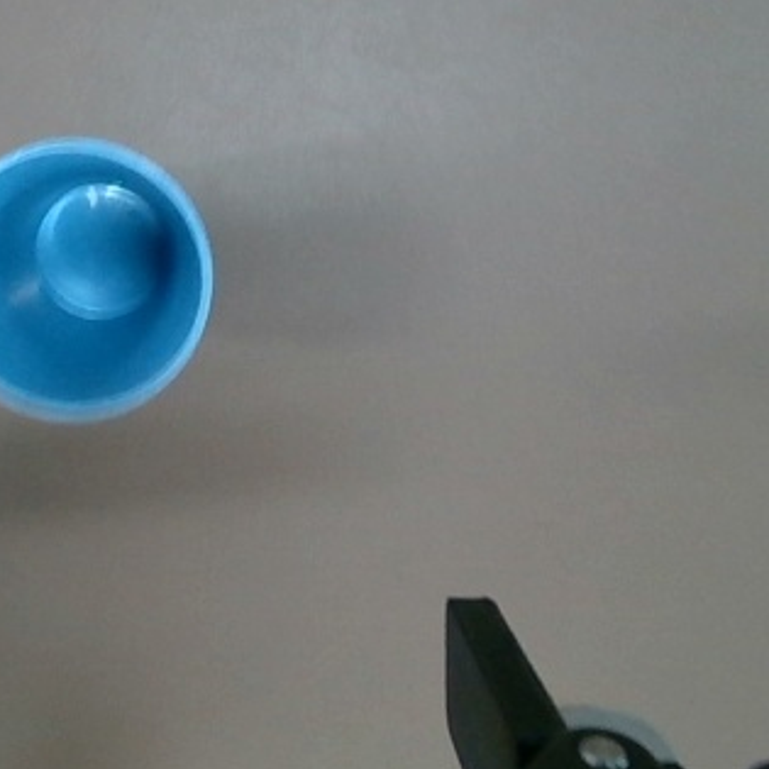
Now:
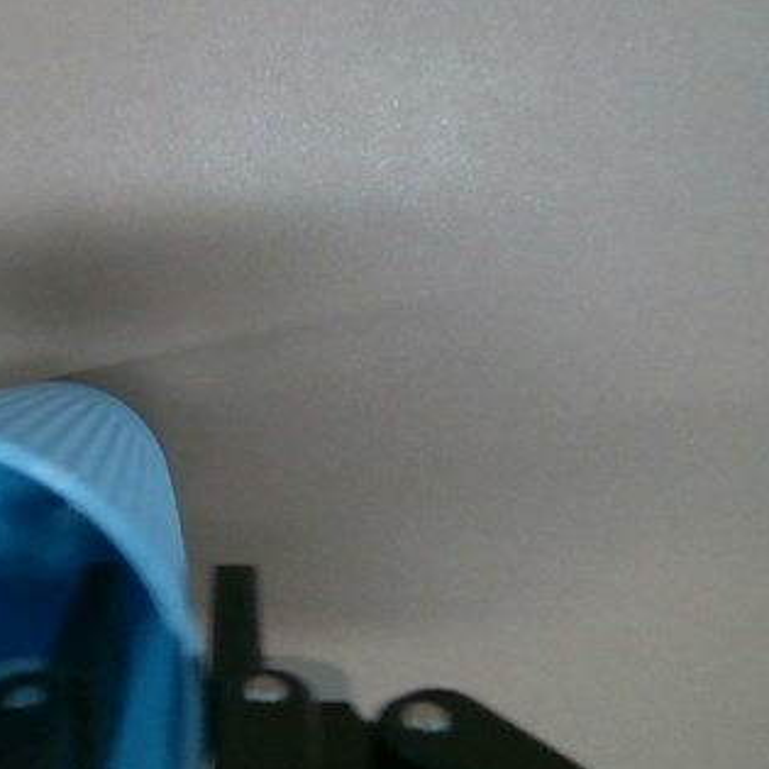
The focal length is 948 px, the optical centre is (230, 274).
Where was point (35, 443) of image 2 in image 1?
[126, 167]
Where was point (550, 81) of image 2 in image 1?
[411, 12]
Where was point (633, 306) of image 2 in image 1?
[454, 151]
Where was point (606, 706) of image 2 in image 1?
[429, 395]
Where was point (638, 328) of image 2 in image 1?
[456, 164]
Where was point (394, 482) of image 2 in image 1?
[308, 251]
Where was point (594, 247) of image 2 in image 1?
[432, 114]
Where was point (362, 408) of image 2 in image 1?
[291, 205]
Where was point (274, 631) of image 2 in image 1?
[231, 341]
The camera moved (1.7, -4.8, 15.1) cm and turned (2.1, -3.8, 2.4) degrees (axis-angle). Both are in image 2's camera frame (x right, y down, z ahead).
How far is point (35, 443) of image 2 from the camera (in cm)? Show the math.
Match in image 1: (126, 167)
Lens distortion: small
Corrected for the turn = (126, 167) rotated by (-2.1, 3.8, -2.4) degrees = (186, 206)
Shift in y = 206 - 443 = -237 px
Pixels from centre = 206 - 274 = -68 px
Depth = (focal length · move down - pixels from centre · move ahead) / shift = (948 · (-4.8) - (-68) · 15.1) / (-237) = (-4550.4 - (-1026.8)) / (-237) = -3523.6 / (-237) = 14.9 cm
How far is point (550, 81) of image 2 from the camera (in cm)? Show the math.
Match in image 1: (411, 12)
Lens distortion: small
Corrected for the turn = (411, 12) rotated by (-2.1, 3.8, -2.4) degrees = (464, 37)
Shift in x = 464 - 550 = -86 px
Pixels from centre = 464 - 230 = 234 px
Depth = (focal length · move right - pixels from centre · move ahead) / shift = (948 · 1.7 - 234 · 15.1) / (-86) = (1611.6 - 3533.4) / (-86) = -1921.8 / (-86) = 22.3 cm
